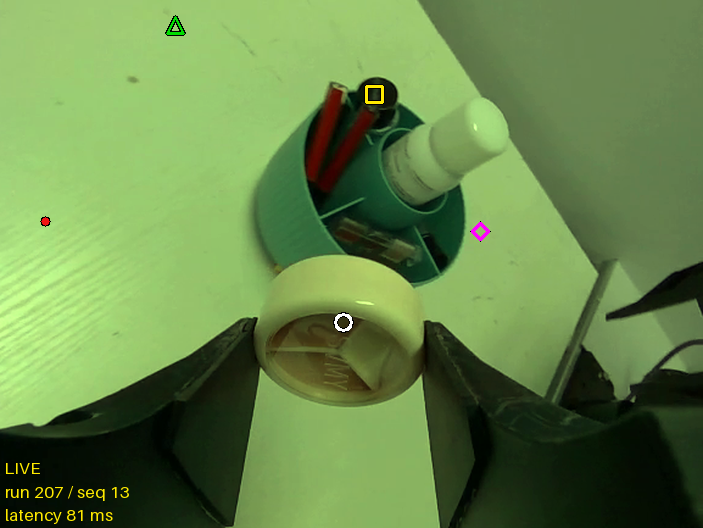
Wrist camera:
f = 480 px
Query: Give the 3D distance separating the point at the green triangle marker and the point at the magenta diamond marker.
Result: 36.1 cm
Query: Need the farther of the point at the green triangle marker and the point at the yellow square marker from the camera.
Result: the point at the green triangle marker
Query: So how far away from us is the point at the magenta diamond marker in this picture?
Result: 54.0 cm
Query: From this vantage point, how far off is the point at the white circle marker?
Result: 13.4 cm
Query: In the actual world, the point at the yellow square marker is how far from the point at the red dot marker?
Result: 22.6 cm
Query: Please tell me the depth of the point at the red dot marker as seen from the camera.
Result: 29.7 cm
